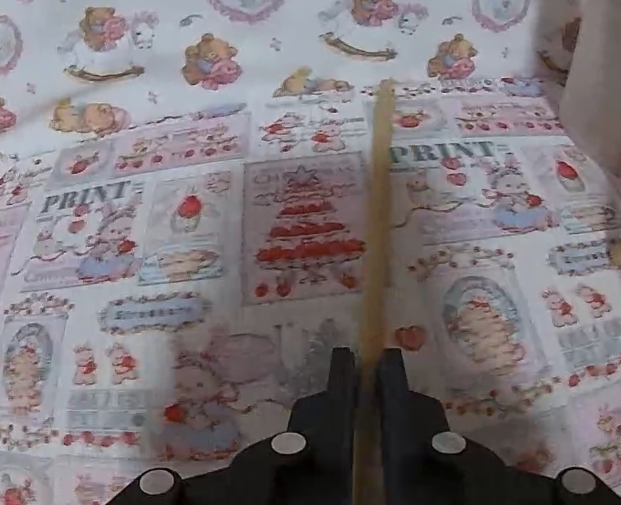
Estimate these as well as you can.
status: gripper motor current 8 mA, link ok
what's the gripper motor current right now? the gripper motor current is 8 mA.
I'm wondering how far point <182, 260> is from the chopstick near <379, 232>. It comes to 7.8 cm.
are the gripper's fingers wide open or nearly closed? they're nearly closed, with the thin stick between them.
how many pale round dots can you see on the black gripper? four
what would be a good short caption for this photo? gripper over cute bear-print fabric
